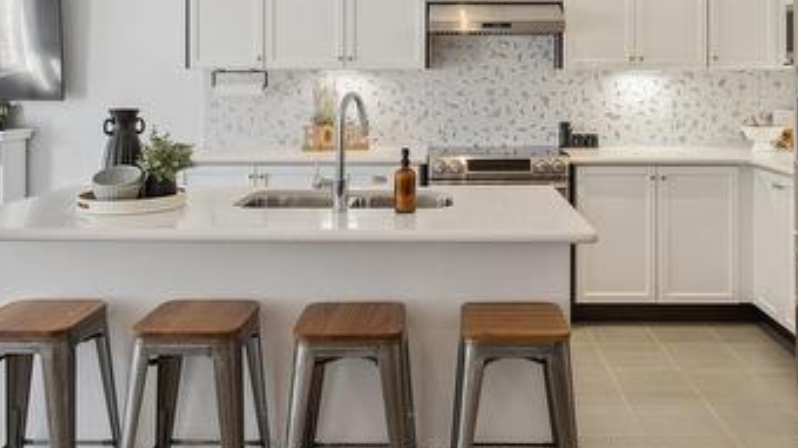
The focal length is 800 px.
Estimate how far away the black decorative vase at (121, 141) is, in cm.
283.2
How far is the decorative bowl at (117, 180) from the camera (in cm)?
265.2
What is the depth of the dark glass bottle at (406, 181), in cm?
272.7
